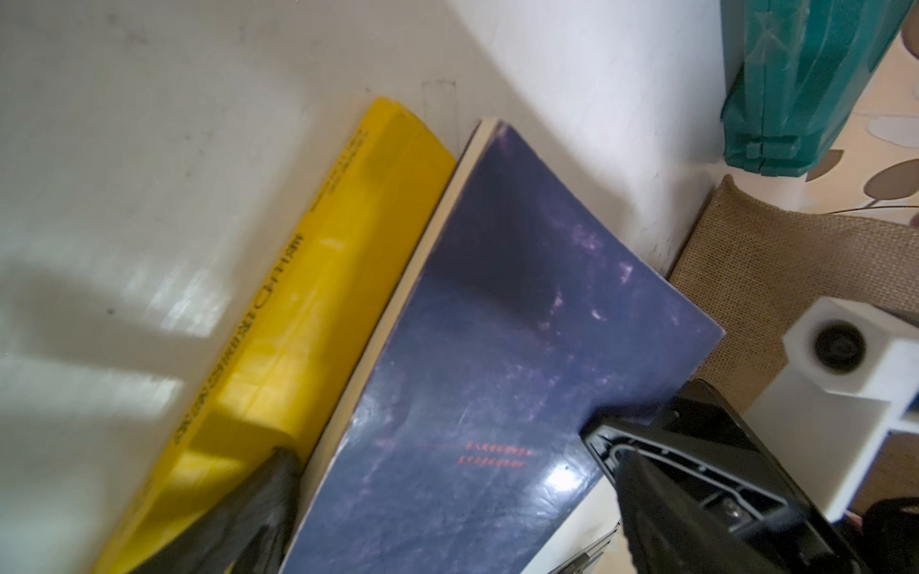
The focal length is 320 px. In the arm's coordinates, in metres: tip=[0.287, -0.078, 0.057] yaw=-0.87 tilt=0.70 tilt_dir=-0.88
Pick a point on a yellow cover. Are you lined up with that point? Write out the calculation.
Yellow cover: at (269, 393)
Spot straight below the gripper: (425, 428)
Gap right in the picture ≈ -0.038 m
Gap up in the picture ≈ 0.025 m
Picture right, in the arm's axes = (cos(yaw), sin(yaw)) = (cos(-0.87), sin(-0.87)) = (0.645, -0.764)
Picture up, in the arm's axes = (-sin(yaw), cos(yaw)) = (0.764, 0.645)
Move = gap right · picture right + gap up · picture up = -0.038 · (0.645, -0.764) + 0.025 · (0.764, 0.645) = (-0.005, 0.045) m
New position = tip + move = (0.287, -0.078) + (-0.005, 0.045) = (0.282, -0.033) m
Length of the move = √((-0.005)² + 0.045²) = 0.045 m
Lined up (within 0.02 m)? 0.045 ≥ 0.02, so no
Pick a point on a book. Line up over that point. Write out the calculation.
Book: at (531, 329)
Spot straight below the gripper: (425, 428)
Gap right in the picture ≈ 0.041 m
Gap up in the picture ≈ 0.023 m
Picture right, in the arm's axes = (cos(yaw), sin(yaw)) = (cos(-0.87), sin(-0.87)) = (0.645, -0.764)
Picture up, in the arm's axes = (-sin(yaw), cos(yaw)) = (0.764, 0.645)
Move = gap right · picture right + gap up · picture up = 0.041 · (0.645, -0.764) + 0.023 · (0.764, 0.645) = (0.044, -0.016) m
New position = tip + move = (0.287, -0.078) + (0.044, -0.016) = (0.331, -0.094) m
Length of the move = √(0.044² + (-0.016)²) = 0.047 m
Lined up to begin with (within 0.02 m)? 0.047 ≥ 0.02, so no
